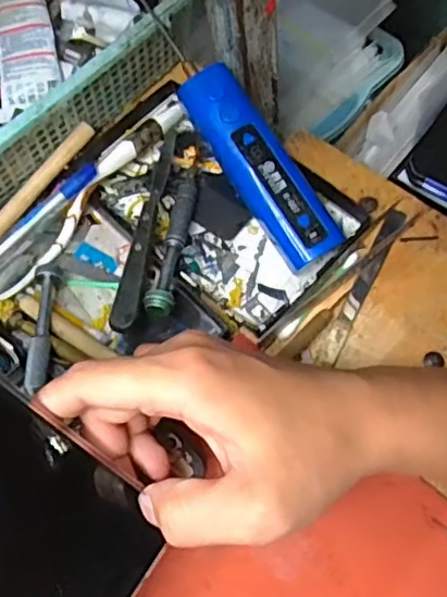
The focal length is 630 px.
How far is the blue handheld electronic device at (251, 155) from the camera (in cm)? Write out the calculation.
Edge pixels: (194, 74), (322, 257)
True span across the view: about 13.1 cm
Apparent span = sqrt((322 - 194)^2 + (257 - 74)^2) = 223 px
Distance = focal length * true span / apparent span = 630 * 13.1 / 223 = 37.0 cm
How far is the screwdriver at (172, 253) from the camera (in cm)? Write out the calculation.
Edge pixels: (197, 173), (152, 317)
True span across the view: about 9.3 cm
Apparent span = sqrt((197 - 152)^2 + (317 - 173)^2) = 151 px
Distance = focal length * true span / apparent span = 630 * 9.3 / 151 = 38.8 cm
